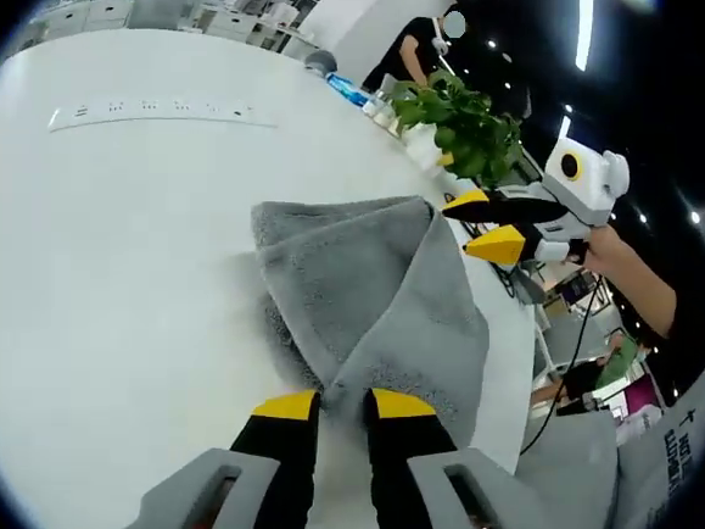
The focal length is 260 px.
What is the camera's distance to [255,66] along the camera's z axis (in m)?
0.432

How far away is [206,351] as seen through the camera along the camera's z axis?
4.54 inches

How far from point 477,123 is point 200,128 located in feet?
1.909

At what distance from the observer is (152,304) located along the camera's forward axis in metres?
0.108

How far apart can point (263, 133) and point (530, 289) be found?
70.0cm

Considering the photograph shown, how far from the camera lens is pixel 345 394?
0.122m

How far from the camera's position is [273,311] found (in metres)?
0.155

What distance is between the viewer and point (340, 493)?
0.104 m

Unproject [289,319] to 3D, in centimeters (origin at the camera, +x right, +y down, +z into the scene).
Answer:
(-3.5, 3.0, 13.6)

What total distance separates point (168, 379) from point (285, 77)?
2.117 feet

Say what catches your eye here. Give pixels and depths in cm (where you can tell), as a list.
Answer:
- white round table [118,259]
- blue bottle [348,93]: 67.3 cm
- person [417,45]
- grey towel [363,296]: 17.2 cm
- flush socket strip [156,109]
- potted plant [466,126]: 51.6 cm

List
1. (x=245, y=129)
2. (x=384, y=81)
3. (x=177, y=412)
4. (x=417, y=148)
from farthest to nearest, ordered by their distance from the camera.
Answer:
(x=384, y=81)
(x=417, y=148)
(x=245, y=129)
(x=177, y=412)

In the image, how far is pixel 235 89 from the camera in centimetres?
30.6

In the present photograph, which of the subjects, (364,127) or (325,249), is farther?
(364,127)

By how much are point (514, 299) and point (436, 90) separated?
0.586 meters

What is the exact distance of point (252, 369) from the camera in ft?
0.411

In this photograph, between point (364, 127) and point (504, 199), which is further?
point (364, 127)

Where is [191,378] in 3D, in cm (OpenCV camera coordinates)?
(-8.1, 5.6, 10.2)
